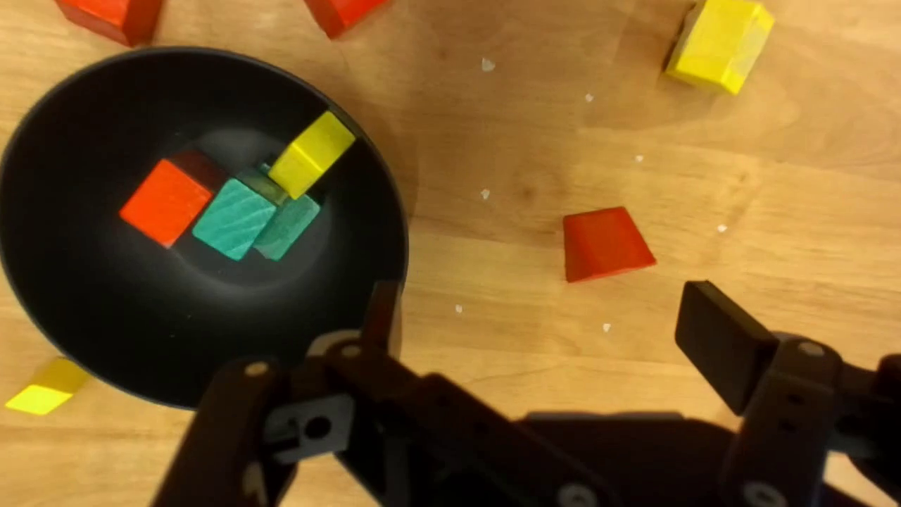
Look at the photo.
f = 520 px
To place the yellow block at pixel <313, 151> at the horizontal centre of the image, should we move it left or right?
Right.

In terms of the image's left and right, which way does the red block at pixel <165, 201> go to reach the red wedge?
Right.

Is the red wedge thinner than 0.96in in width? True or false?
False.

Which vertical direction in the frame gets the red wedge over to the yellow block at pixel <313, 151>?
Up.

